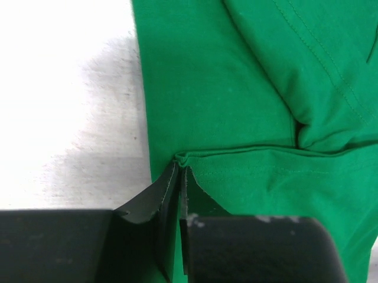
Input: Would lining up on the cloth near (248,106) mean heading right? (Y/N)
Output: Y
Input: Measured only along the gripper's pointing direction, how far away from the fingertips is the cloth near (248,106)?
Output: 4 centimeters
